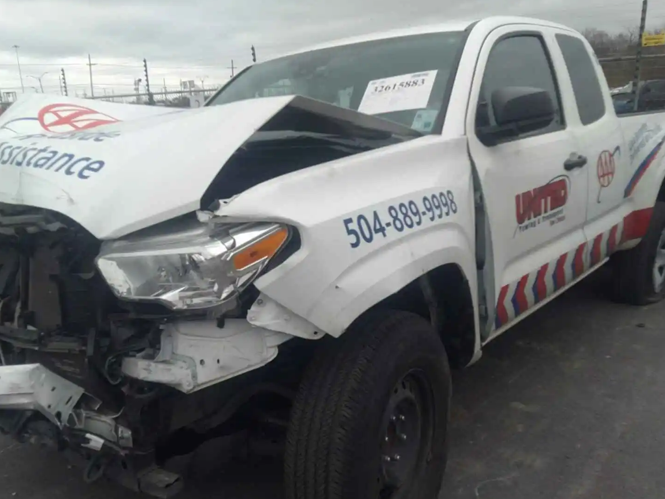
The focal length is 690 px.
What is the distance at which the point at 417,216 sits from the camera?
2445mm

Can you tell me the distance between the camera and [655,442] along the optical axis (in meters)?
3.20

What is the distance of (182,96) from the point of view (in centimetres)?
1378

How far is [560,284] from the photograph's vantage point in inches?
148

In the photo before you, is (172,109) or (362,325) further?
(172,109)

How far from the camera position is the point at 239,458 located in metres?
2.94

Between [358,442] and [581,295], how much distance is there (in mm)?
3906

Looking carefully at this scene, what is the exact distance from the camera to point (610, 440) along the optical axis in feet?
10.6

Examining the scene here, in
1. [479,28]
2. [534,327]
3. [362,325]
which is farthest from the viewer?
[534,327]

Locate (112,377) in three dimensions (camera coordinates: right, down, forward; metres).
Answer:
(-0.66, 0.38, 2.05)

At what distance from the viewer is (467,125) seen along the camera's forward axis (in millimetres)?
2933

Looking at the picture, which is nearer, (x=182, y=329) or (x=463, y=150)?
(x=182, y=329)

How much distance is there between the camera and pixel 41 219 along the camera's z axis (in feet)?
6.92

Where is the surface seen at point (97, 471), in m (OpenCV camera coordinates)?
(-0.78, 0.74, 2.25)

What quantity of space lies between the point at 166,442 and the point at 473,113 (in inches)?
71.9

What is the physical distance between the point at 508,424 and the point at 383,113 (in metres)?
1.64

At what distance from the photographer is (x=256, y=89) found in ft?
12.8

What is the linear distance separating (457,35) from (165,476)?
2.37m

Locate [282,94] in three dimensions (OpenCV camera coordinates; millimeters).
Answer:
(-259, -794, 3607)

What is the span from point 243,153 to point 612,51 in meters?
12.5

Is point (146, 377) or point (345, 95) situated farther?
point (345, 95)

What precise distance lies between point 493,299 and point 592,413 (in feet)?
3.31

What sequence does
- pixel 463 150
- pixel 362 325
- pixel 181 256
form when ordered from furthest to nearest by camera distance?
pixel 463 150
pixel 362 325
pixel 181 256
